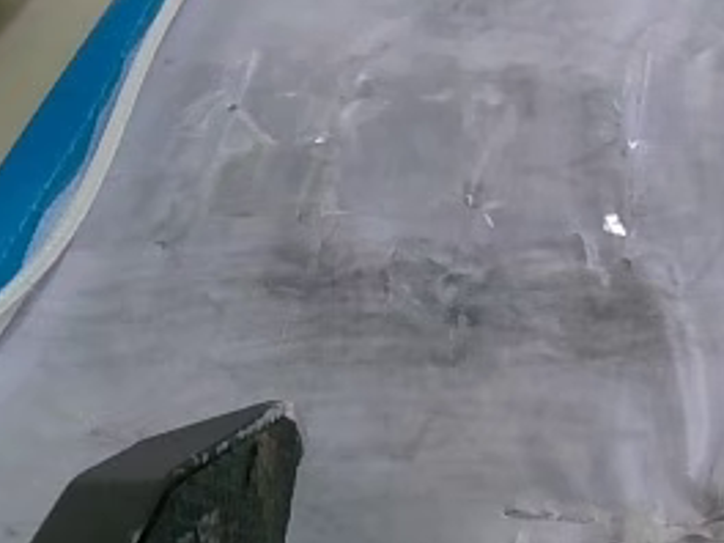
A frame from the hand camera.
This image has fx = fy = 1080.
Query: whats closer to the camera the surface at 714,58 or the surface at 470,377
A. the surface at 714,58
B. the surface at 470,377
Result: B
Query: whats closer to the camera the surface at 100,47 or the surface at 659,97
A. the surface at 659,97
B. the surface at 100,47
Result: A
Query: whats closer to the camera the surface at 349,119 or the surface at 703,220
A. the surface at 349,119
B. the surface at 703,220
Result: B
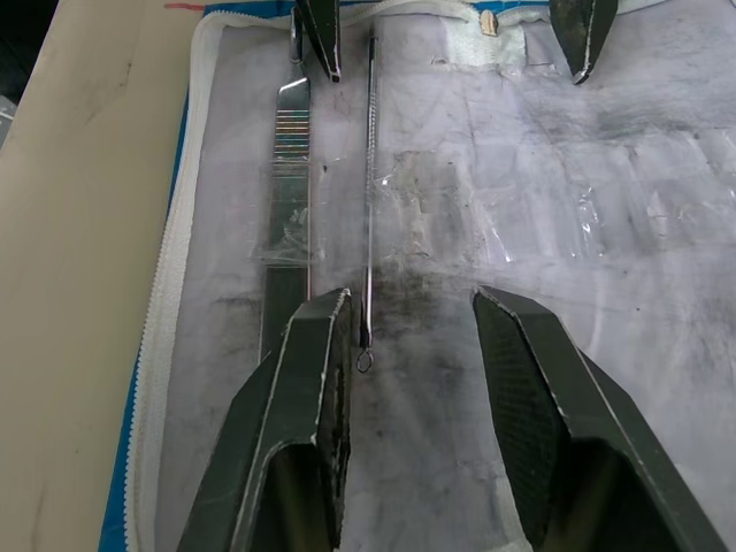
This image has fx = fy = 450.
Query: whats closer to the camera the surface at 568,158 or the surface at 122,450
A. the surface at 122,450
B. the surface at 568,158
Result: A
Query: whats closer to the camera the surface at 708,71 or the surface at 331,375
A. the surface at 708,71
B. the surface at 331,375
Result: B
